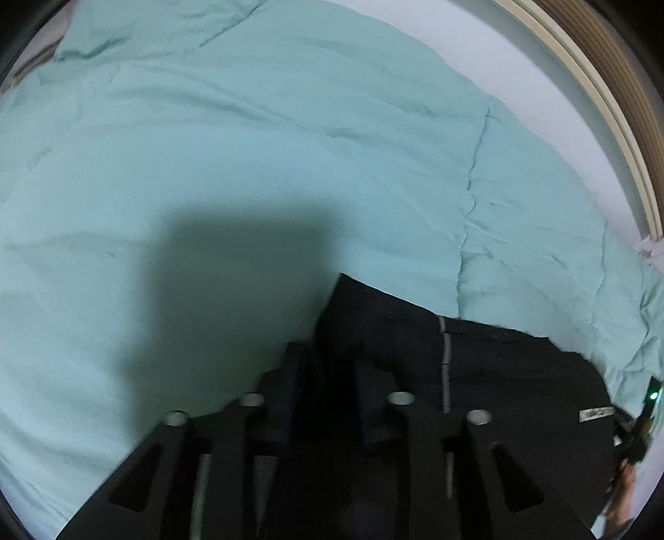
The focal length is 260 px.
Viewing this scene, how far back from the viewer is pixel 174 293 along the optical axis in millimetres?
110

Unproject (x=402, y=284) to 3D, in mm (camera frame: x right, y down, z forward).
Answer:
(46, 0, 149)

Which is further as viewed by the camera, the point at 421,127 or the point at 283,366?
the point at 421,127

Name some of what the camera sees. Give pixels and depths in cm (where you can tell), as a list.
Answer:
- black garment (498, 374)
- green light (653, 396)
- white label (596, 414)
- teal quilt (249, 166): 13.2 cm

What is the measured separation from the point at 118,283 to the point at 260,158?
10.6 centimetres

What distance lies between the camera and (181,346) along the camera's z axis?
10.7 centimetres

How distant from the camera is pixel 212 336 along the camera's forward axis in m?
0.11

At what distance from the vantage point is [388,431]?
63mm

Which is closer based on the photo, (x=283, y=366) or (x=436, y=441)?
(x=436, y=441)

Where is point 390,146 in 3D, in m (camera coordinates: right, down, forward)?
(0.050, -0.107, 0.174)

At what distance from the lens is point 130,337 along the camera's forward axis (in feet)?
0.31

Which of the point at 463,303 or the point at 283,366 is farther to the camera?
the point at 463,303

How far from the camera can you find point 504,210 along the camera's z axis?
0.21 meters

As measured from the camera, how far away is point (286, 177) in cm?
13.8

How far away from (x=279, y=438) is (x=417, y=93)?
31.0cm

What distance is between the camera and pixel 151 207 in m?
0.11

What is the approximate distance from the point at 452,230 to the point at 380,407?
154mm

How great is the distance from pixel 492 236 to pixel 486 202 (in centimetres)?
3.7
